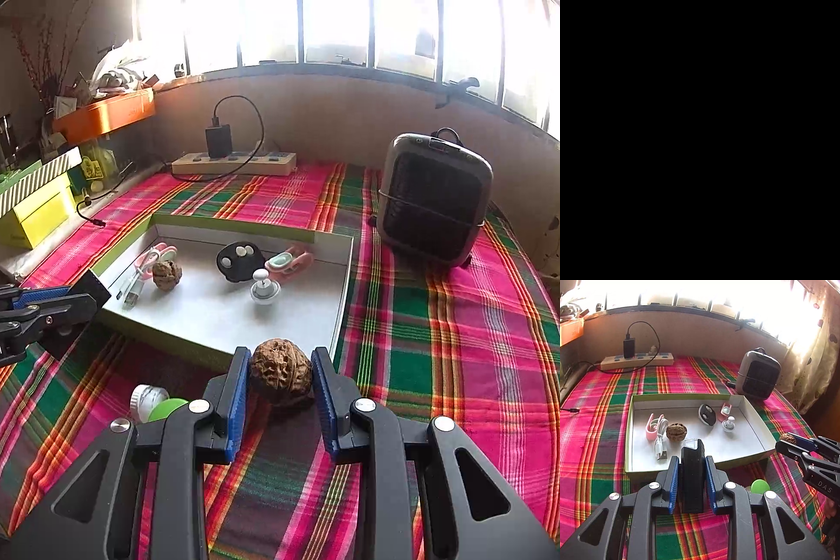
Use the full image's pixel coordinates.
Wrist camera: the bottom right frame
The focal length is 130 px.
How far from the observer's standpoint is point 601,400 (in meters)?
0.239

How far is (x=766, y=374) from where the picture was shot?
31.4cm

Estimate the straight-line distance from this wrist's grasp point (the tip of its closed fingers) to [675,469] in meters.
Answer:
0.035

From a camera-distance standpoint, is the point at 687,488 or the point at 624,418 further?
the point at 624,418

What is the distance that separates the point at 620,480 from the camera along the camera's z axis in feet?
0.473

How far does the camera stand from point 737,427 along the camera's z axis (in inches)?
10.57

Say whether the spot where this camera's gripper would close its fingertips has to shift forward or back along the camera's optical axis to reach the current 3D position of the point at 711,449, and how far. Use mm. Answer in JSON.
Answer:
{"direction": "forward", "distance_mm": 87}

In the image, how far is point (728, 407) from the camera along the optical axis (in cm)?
28.4

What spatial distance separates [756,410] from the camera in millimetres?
337

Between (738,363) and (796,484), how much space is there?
0.597 m

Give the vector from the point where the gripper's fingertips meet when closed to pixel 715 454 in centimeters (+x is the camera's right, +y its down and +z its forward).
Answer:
(3.4, 1.5, 8.2)

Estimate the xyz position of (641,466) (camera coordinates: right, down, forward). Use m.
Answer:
(-0.081, 0.065, 0.165)

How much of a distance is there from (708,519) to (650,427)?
16.4cm

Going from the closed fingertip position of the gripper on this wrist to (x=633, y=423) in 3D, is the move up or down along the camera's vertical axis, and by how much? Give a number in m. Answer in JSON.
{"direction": "up", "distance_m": 0.035}

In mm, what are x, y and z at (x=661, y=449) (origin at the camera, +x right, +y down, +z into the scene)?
(-52, 41, 174)

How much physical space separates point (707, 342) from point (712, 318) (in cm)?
11.4

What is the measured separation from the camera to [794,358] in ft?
1.965

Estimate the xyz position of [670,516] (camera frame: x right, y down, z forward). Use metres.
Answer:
(-0.035, 0.119, 0.129)

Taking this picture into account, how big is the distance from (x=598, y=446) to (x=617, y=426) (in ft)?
0.169

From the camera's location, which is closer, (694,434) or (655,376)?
(694,434)

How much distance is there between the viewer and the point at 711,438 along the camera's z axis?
23.3 centimetres

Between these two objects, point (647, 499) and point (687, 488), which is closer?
point (647, 499)

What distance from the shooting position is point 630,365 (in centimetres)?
36.7

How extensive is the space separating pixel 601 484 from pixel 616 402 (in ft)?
0.583

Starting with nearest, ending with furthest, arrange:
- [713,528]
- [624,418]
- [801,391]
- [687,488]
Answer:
1. [687,488]
2. [713,528]
3. [624,418]
4. [801,391]

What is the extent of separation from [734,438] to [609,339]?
21.80 inches

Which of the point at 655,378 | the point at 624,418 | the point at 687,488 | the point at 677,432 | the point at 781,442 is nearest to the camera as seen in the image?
the point at 687,488
